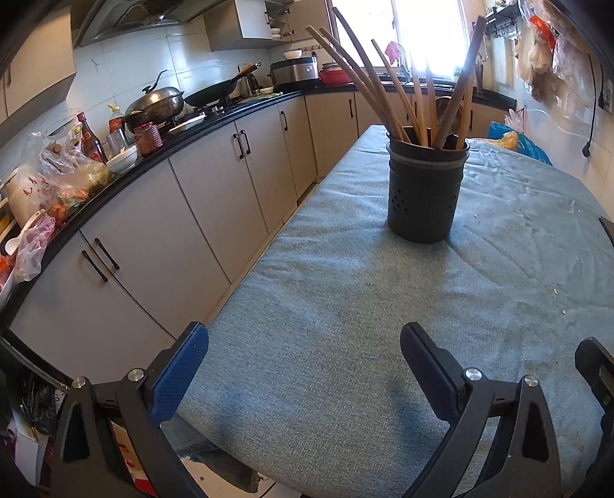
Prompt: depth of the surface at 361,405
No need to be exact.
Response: approx. 12 centimetres

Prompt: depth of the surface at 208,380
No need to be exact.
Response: approx. 15 centimetres

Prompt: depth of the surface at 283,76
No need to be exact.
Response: approx. 126 centimetres

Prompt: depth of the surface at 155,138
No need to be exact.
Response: approx. 60 centimetres

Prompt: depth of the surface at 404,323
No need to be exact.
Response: approx. 16 centimetres

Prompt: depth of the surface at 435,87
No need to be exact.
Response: approx. 102 centimetres

